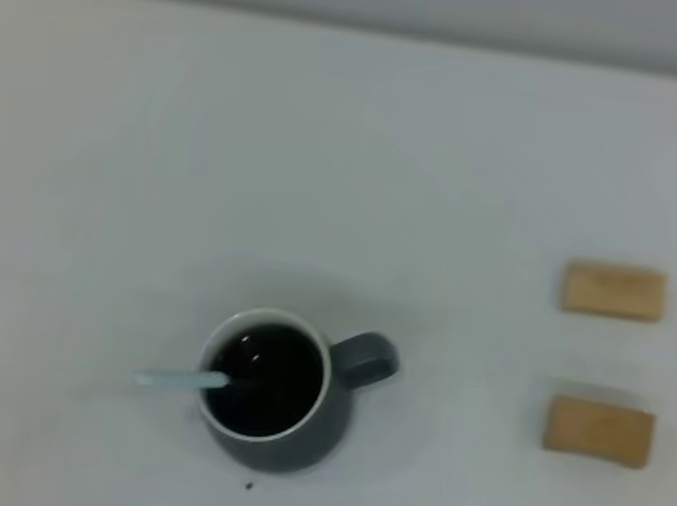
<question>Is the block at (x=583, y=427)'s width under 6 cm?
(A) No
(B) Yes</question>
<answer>(B) Yes</answer>
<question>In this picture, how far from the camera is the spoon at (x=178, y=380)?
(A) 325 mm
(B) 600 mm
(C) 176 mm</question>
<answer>(B) 600 mm</answer>
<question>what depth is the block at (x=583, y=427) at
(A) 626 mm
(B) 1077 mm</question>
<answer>(A) 626 mm</answer>
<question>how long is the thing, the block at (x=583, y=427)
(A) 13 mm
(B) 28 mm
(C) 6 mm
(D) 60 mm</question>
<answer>(D) 60 mm</answer>
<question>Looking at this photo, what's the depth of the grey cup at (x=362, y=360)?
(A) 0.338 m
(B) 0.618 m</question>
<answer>(B) 0.618 m</answer>
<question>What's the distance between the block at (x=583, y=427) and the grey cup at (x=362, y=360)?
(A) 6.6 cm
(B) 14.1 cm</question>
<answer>(B) 14.1 cm</answer>
